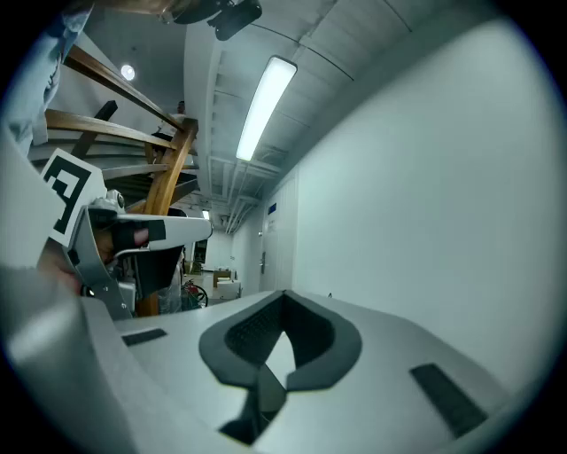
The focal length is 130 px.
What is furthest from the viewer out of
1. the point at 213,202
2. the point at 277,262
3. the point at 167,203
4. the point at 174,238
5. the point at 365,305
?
the point at 213,202

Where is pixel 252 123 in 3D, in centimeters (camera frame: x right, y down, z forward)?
(-29.1, -85.1, 96.5)

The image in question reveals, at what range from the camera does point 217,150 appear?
5.193 ft

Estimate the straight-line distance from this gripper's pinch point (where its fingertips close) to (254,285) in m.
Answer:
2.239

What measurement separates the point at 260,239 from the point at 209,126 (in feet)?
5.486

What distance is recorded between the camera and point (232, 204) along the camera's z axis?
2.930 m

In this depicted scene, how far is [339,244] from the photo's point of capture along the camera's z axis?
750 mm

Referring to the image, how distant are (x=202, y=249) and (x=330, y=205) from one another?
4852mm

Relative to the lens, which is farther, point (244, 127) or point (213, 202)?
point (213, 202)

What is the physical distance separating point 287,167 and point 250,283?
204.5 centimetres

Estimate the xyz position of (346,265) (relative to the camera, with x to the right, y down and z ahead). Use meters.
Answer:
(0.330, 0.226, 0.682)

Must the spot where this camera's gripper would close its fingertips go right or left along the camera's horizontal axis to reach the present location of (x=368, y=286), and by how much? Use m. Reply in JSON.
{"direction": "right", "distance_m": 0.394}

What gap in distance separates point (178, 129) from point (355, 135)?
55.36 inches

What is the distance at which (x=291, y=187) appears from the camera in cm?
140.2

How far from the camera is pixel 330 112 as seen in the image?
3.130 feet

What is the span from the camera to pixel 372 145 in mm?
603

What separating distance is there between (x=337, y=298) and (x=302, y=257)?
432 millimetres

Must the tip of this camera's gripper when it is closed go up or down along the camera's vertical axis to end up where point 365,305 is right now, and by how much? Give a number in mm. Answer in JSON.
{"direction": "down", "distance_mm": 338}

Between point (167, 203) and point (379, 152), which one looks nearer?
point (379, 152)

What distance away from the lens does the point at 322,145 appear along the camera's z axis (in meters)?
1.005

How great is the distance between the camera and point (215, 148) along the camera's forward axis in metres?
1.551

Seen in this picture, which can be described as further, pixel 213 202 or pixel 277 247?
pixel 213 202

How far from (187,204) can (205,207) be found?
0.474 meters

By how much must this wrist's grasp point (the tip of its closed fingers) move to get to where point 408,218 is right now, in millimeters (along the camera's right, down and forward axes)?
(503, -76, 327)

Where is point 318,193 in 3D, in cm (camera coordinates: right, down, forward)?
(24.3, -23.1, 98.9)

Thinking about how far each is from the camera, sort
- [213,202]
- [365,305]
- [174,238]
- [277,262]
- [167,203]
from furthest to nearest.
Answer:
[213,202] → [277,262] → [167,203] → [365,305] → [174,238]

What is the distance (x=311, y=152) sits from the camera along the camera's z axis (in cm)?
114.4
